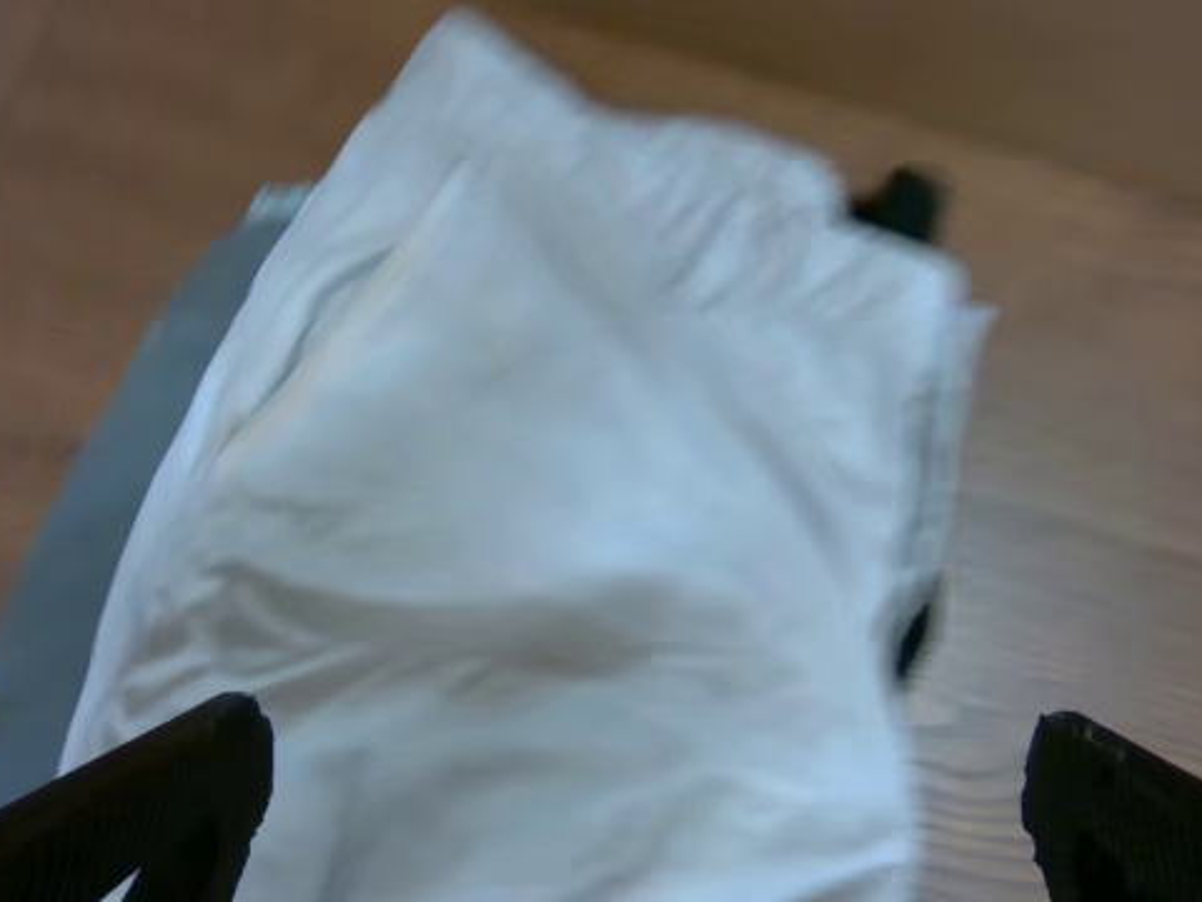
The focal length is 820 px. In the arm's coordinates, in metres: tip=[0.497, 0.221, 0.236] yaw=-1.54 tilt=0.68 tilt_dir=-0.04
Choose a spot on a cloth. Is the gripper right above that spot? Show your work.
Cloth: at (542, 522)
Spot straight below the gripper: (621, 675)
Gap right in the picture ≈ -0.028 m
Gap up in the picture ≈ 0.049 m
Picture right, in the arm's axes = (cos(yaw), sin(yaw)) = (cos(-1.54), sin(-1.54)) = (0.031, -1.000)
Picture up, in the arm's axes = (-sin(yaw), cos(yaw)) = (1.000, 0.031)
Move = gap right · picture right + gap up · picture up = -0.028 · (0.031, -1.000) + 0.049 · (1.000, 0.031) = (0.048, 0.030) m
New position = tip + move = (0.497, 0.221) + (0.048, 0.030) = (0.545, 0.251) m
Length of the move = √(0.048² + 0.030²) = 0.057 m
Lined up (within 0.02 m)? 0.057 ≥ 0.02, so no
